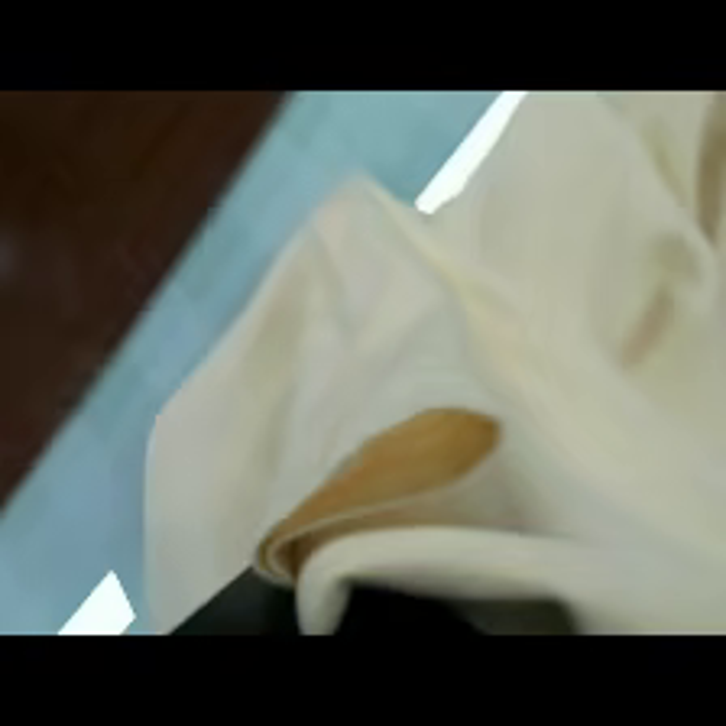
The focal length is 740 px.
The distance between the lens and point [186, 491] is 29.9 centimeters.
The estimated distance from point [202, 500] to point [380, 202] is 13.6 centimeters.
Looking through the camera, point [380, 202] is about 28.6 centimeters away.
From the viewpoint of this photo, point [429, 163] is 28.1 centimeters away.
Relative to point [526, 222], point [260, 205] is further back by 5.4 centimeters.
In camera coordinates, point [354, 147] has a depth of 30.0 centimeters.
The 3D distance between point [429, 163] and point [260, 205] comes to 7.6 centimeters.
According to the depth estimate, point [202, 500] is 29.5 centimeters from the camera.
